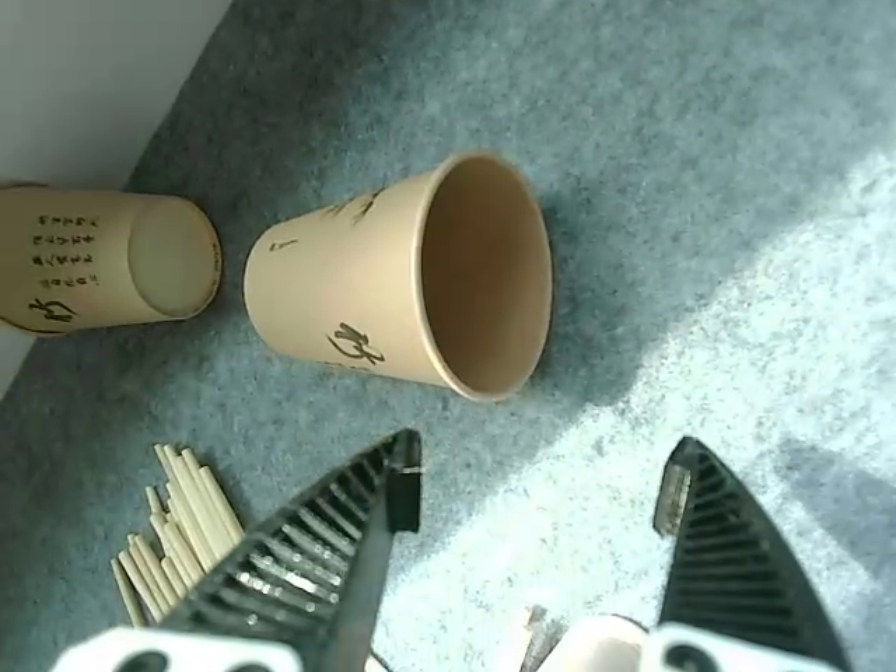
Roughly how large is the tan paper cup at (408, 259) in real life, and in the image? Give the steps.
Physical size ≈ 10.0 cm
Opposite edges: (271, 227), (551, 293)
Size in pixels = √((551 - 271)² + (293 - 227)²) = 288 px
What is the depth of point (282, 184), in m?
0.278
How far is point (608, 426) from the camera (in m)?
0.216
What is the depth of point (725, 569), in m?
0.092
